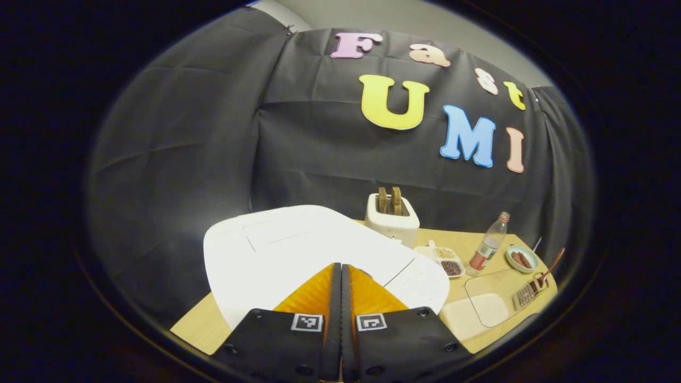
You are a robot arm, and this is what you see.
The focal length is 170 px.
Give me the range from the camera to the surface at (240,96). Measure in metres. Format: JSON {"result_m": 0.618}
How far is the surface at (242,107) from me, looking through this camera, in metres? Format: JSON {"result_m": 0.665}
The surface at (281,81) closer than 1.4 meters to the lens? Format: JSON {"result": true}
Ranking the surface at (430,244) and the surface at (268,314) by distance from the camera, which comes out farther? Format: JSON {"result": "surface at (430,244)"}
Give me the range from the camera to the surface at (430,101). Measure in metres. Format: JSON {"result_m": 0.621}
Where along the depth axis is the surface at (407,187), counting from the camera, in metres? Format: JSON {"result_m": 0.737}
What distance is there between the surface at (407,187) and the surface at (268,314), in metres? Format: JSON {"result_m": 0.766}
